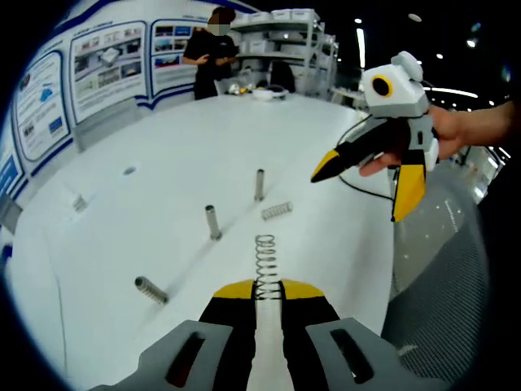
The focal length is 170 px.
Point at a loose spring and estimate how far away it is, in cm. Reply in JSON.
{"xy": [277, 211], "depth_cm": 27.7}
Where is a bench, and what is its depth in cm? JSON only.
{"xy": [164, 129], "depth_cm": 56.7}
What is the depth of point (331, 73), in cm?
259.2
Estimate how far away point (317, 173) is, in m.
0.209
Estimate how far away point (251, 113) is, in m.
0.733
